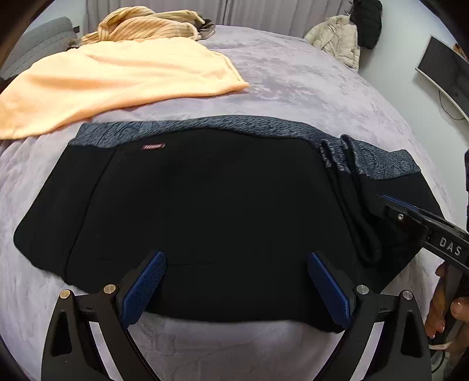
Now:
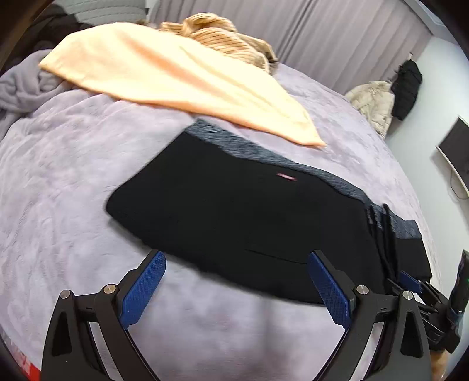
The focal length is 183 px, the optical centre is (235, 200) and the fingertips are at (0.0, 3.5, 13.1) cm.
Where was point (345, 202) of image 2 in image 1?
[274, 146]
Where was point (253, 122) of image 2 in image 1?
[147, 96]
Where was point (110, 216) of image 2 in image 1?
[19, 250]
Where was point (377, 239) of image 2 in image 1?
[341, 188]
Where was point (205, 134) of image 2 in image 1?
[85, 137]
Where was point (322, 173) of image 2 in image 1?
[219, 120]
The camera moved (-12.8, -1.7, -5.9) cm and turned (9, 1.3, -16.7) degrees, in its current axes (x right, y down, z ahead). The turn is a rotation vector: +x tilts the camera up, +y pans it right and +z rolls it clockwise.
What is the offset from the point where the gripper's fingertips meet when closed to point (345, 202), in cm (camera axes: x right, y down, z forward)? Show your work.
Same point in image 1: (274, 146)
Lens distortion: too large to triangulate
Depth ≈ 24.5 cm
Right of the camera ≈ 17.0 cm
Down from the camera ≈ 0.3 cm
Offset = (right, down, depth) − fingertips = (17.0, 0.3, 24.5) − (0.0, 3.5, 13.1) = (17.0, -3.2, 11.4) cm
Between the fingers? no
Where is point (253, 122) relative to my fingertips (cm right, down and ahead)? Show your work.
Same point in image 1: (147, 96)
Lens distortion: too large to triangulate
Depth ≈ 30.2 cm
Right of the camera ≈ 3.2 cm
Down from the camera ≈ -13.9 cm
Offset = (right, down, depth) − fingertips = (3.2, -13.9, 30.2) − (0.0, 3.5, 13.1) = (3.2, -17.4, 17.1) cm
Between the fingers? no
